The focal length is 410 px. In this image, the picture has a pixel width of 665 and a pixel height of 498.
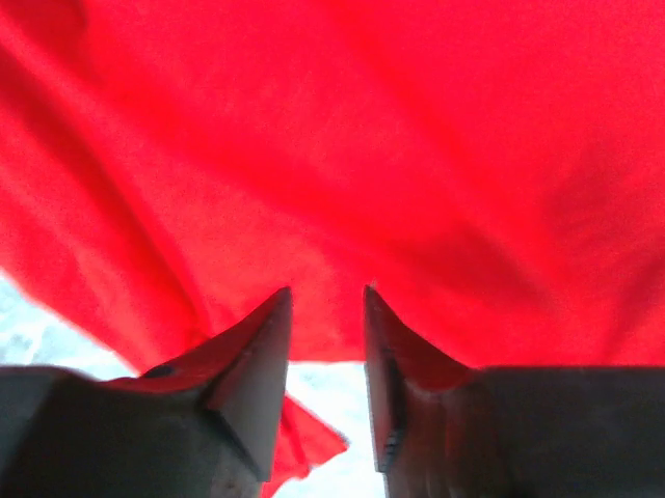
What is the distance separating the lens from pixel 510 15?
0.132 m

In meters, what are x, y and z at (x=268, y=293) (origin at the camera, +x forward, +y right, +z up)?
(0.218, -0.039, -0.025)

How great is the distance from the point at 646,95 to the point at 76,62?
0.215 m

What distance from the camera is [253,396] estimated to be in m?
0.096

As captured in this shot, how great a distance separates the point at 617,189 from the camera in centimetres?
15.6

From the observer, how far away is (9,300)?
0.266 meters

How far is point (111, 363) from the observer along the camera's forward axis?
281 millimetres

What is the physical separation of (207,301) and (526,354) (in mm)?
172

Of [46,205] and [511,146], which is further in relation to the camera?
[46,205]

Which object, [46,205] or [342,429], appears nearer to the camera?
[46,205]

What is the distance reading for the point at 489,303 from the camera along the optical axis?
0.195 m

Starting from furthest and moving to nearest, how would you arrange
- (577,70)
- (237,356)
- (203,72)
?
1. (203,72)
2. (577,70)
3. (237,356)

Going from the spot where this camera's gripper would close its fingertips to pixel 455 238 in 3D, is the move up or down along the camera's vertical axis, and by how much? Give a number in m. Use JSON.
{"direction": "up", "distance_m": 0.022}

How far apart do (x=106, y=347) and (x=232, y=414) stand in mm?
220

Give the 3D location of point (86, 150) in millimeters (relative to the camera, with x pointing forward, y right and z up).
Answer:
(188, -118, 45)

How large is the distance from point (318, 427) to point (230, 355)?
8.39 inches

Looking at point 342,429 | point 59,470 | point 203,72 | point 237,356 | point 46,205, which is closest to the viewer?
point 59,470

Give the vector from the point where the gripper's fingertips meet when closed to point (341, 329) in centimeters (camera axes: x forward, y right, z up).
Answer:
(7.2, 0.6, -2.6)

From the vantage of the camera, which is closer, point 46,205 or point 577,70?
point 577,70

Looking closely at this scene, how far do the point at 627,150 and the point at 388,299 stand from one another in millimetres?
117

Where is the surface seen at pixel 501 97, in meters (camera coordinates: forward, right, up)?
(0.146, 0.058, 0.054)

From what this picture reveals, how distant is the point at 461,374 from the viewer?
0.240ft

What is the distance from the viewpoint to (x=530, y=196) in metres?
0.164

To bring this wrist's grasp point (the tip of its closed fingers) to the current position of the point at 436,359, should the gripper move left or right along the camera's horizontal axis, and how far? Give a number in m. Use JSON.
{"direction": "right", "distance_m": 0.025}

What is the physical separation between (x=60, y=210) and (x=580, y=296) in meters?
0.253

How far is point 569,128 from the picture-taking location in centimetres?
14.7

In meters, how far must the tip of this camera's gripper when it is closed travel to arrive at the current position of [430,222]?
0.060
